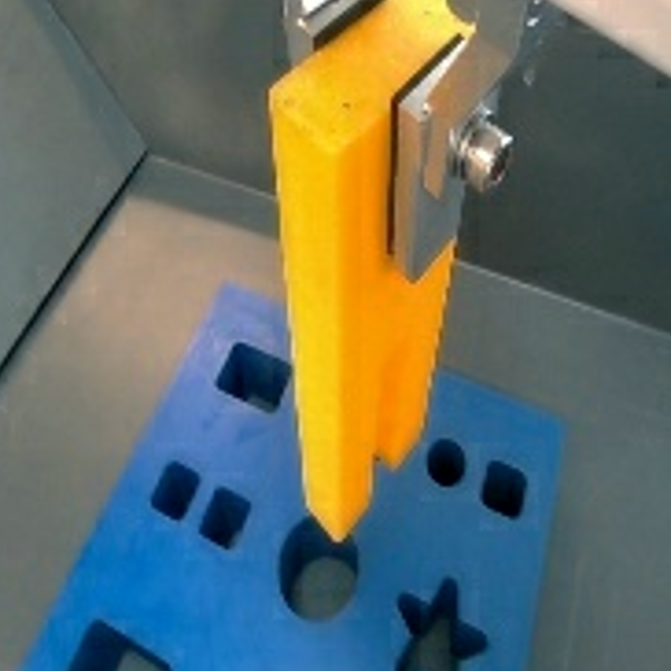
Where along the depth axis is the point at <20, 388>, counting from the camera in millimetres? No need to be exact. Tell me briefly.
Somewhere near 421 millimetres.

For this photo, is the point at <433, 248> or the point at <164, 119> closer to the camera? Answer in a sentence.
The point at <433, 248> is closer to the camera.

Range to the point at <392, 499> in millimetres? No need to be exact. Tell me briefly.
Estimated at 313 millimetres.

